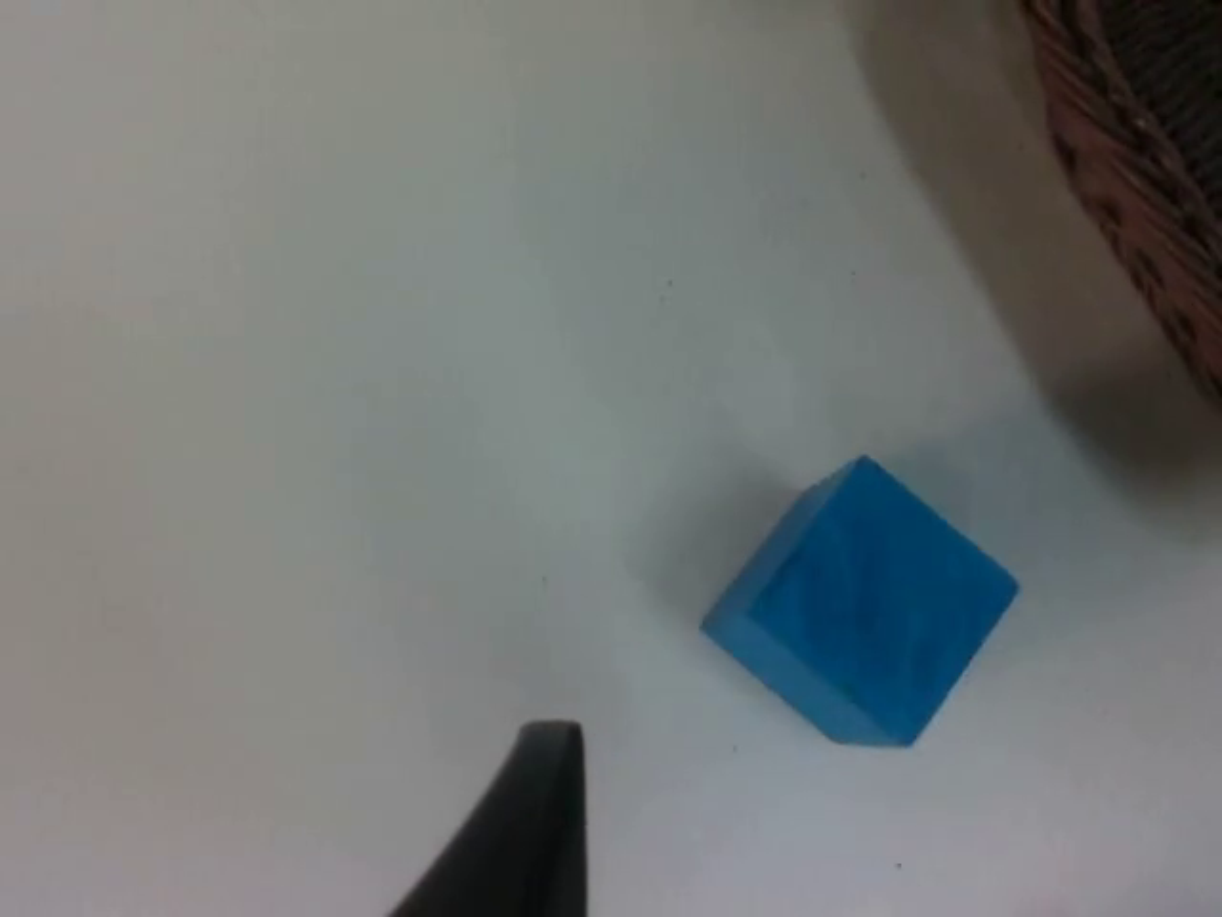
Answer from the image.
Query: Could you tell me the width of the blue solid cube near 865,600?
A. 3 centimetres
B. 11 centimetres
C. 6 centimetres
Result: C
